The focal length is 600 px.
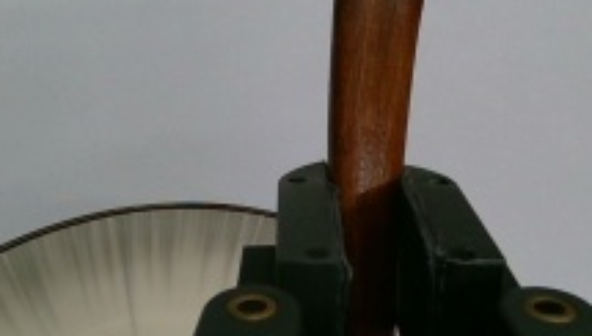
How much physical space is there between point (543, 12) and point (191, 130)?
0.622 feet

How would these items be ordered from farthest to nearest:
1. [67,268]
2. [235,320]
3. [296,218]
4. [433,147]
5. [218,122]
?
[433,147] > [218,122] > [67,268] > [296,218] > [235,320]

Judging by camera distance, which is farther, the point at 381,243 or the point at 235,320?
the point at 381,243

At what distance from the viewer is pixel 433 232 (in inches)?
3.34

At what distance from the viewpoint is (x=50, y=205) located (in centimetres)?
17.2

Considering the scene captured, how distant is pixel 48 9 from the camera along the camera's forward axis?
202mm

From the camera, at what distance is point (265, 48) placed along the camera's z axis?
22.1cm

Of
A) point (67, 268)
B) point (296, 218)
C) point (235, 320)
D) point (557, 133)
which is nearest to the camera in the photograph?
point (235, 320)

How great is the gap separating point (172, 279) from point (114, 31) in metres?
0.094

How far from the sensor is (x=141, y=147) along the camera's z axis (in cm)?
18.7

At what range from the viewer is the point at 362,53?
0.324 feet

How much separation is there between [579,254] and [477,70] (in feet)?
0.281

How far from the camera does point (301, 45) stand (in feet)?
0.744

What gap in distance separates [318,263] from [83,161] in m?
0.122

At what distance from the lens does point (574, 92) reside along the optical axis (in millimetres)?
267

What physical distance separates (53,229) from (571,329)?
11.5 centimetres

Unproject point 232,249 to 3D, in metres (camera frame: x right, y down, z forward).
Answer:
(-0.017, 0.022, 0.158)

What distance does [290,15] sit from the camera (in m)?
0.233

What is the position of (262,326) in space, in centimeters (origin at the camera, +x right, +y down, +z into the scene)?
(-0.4, 1.9, 6.9)

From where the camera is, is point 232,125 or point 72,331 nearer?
point 72,331

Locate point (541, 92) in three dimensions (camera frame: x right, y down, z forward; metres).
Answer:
(0.106, -0.032, 0.259)

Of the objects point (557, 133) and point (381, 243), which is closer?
point (381, 243)
